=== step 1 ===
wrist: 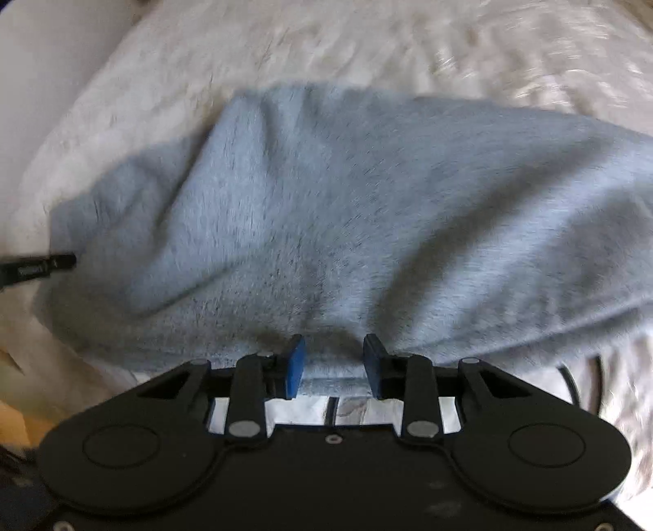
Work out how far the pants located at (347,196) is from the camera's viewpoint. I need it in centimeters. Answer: 20.0 cm.
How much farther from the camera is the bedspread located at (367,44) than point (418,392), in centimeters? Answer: 19.9 cm.
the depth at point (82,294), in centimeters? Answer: 20.5 cm.
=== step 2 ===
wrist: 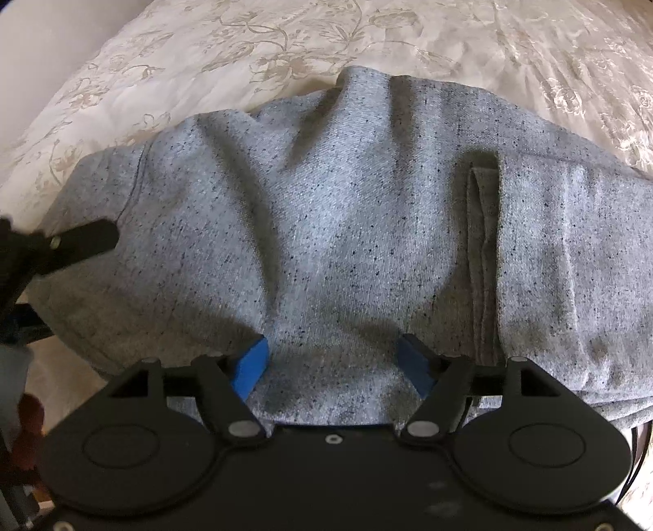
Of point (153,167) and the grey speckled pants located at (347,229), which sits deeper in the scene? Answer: Point (153,167).
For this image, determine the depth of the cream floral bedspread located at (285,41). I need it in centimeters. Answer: 24.9 cm.
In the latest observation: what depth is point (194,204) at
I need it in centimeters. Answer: 17.3 cm.
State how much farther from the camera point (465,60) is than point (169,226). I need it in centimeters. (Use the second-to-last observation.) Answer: 3.6 cm.
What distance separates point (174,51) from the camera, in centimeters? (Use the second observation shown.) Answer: 28.2 cm.
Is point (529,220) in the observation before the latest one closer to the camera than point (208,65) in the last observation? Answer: Yes.
